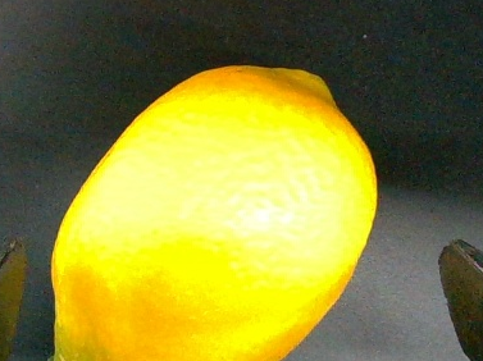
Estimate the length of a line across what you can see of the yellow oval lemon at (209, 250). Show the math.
Actual size ≈ 5.9 cm
Edge pixels: (103, 159), (308, 335)
Apparent size = √((308 − 103)² + (335 − 159)²) = 270 px
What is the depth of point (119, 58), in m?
0.185
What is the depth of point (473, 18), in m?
0.177
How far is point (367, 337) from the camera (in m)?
0.158
